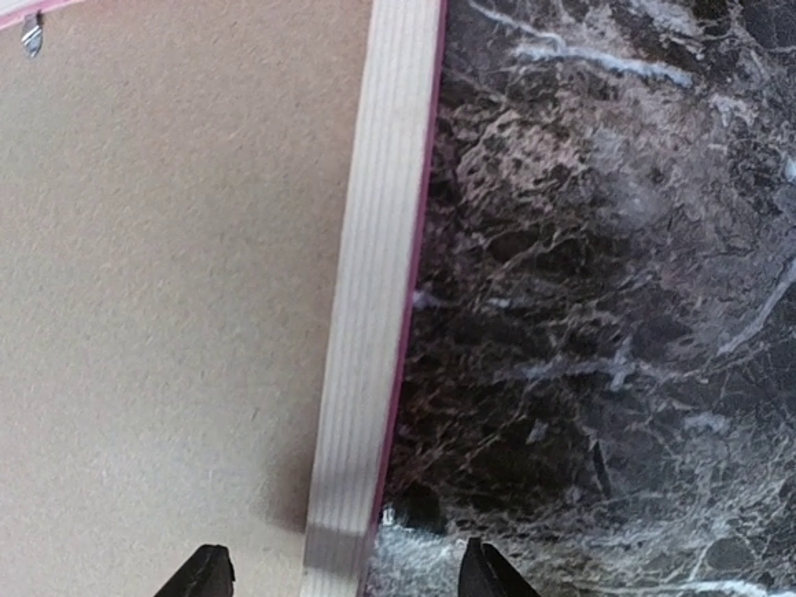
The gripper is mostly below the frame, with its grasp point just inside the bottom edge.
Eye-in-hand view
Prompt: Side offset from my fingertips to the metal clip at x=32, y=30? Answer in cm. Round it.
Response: Roughly 12 centimeters to the left.

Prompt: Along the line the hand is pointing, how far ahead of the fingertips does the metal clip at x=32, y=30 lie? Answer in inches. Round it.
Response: I'd say 4 inches.

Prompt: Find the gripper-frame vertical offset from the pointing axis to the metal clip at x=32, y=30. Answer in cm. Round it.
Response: Move the gripper 13 centimeters up.

